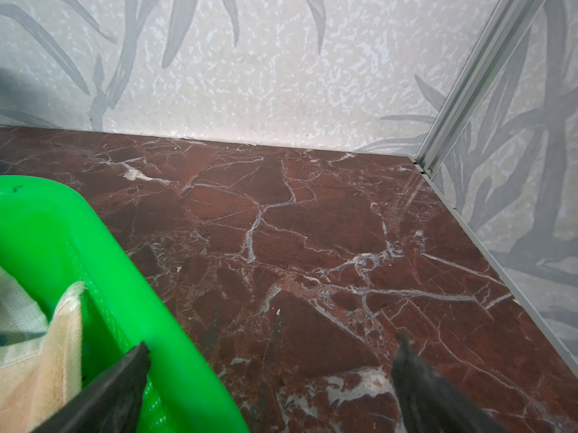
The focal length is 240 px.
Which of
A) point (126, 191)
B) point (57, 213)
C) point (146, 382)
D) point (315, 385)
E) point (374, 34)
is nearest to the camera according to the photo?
point (146, 382)

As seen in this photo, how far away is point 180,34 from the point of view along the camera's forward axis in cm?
34.0

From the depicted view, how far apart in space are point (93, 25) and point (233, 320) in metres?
0.420

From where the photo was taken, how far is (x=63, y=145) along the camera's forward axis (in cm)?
32.9

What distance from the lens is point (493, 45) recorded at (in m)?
0.369

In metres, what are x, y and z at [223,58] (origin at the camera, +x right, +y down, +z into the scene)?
(-0.101, -0.225, 0.365)

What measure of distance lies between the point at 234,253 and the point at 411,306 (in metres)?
0.177

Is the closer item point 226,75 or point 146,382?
point 146,382

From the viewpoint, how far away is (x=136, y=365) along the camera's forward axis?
8.0 centimetres

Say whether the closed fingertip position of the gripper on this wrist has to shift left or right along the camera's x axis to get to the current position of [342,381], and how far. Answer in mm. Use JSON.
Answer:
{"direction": "right", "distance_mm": 49}

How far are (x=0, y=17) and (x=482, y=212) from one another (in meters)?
0.736

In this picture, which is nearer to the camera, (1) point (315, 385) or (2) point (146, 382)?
(2) point (146, 382)

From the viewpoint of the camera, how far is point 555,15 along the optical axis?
0.323 m

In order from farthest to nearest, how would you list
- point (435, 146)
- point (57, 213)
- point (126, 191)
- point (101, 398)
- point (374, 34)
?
point (435, 146) > point (374, 34) > point (126, 191) > point (57, 213) > point (101, 398)

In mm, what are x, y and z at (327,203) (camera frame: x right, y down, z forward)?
(48, -16, 329)

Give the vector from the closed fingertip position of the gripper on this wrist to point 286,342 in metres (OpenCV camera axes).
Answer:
(0.007, 0.045, 0.105)

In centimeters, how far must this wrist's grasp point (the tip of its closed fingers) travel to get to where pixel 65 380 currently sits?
9.4

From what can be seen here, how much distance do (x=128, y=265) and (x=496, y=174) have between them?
0.468m

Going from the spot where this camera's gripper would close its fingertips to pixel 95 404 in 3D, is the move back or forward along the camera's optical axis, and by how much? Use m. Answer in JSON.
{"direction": "back", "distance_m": 0.032}

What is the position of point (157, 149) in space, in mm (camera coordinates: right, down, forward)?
(-202, -95, 358)

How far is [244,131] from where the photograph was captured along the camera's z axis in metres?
0.439

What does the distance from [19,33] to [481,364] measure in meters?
0.653

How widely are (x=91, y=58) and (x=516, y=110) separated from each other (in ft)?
1.996

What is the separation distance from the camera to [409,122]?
1.511 ft

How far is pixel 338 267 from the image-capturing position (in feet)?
0.851

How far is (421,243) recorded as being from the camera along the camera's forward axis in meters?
0.303

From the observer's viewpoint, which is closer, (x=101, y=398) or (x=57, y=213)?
(x=101, y=398)
